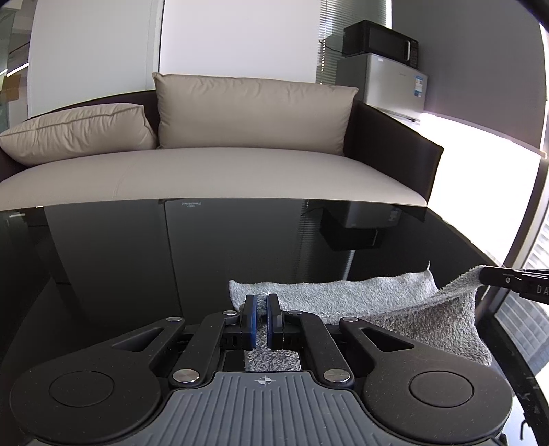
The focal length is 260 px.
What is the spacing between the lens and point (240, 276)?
31.0 cm

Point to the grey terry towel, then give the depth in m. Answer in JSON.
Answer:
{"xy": [360, 298], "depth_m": 0.263}

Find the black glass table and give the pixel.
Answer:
(137, 261)

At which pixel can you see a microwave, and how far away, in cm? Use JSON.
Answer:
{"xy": [381, 43], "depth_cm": 114.9}

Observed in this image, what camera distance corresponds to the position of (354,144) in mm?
1278

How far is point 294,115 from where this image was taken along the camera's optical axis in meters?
1.08

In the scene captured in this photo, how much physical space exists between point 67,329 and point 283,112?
1.14 metres

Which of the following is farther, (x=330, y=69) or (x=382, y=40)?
(x=330, y=69)

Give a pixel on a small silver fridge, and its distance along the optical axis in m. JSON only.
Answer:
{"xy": [388, 82], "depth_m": 1.189}

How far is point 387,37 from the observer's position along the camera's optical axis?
112.2 cm

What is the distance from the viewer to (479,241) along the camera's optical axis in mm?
1034

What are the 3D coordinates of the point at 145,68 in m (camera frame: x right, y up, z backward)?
(-0.679, 0.988, -1.110)

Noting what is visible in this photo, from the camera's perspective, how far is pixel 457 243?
416 millimetres

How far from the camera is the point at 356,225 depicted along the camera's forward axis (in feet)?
1.44

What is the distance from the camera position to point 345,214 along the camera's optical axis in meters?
0.47

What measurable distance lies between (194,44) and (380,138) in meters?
1.13

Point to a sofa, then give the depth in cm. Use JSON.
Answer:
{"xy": [220, 172], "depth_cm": 75.9}

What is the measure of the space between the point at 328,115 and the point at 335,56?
0.89 m

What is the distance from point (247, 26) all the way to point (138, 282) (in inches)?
58.82

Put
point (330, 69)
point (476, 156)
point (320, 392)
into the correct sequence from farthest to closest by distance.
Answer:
point (330, 69) > point (476, 156) > point (320, 392)

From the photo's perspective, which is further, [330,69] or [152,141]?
[330,69]

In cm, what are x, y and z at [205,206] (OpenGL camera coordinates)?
(-11.0, 6.4, -47.0)
